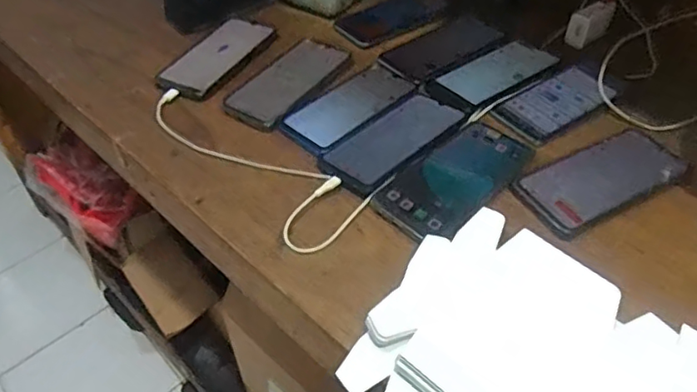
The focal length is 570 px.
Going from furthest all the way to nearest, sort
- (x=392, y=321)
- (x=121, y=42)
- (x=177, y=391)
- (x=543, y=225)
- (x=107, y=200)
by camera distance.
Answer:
(x=177, y=391), (x=107, y=200), (x=121, y=42), (x=543, y=225), (x=392, y=321)

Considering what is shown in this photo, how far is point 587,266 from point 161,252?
0.792 meters

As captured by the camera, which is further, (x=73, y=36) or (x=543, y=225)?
(x=73, y=36)

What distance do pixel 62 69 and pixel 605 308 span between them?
67.9cm

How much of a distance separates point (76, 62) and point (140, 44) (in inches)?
3.31

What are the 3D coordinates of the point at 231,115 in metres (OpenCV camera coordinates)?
(-0.136, -0.094, 0.660)

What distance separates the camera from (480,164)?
1.887ft

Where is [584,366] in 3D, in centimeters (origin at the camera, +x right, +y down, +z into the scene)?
(17.7, 12.8, 43.2)

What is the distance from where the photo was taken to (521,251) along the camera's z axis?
0.500 m

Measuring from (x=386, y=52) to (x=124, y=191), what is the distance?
1.918 ft

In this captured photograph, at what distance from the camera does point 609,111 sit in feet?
2.115

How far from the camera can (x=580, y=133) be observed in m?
0.618

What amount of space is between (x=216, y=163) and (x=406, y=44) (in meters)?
0.305

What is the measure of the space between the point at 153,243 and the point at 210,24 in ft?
1.499

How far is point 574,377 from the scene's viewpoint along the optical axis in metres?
0.425

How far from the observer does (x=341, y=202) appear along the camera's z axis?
1.805 ft

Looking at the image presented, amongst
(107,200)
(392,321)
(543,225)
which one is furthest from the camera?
(107,200)

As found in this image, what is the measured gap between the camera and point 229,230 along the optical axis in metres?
0.541

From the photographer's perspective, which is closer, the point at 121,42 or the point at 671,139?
the point at 671,139

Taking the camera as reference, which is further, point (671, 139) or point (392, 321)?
point (671, 139)

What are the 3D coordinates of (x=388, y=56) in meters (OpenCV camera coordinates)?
(0.051, -0.178, 0.723)

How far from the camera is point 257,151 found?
0.616 m

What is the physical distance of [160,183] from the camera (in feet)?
1.981
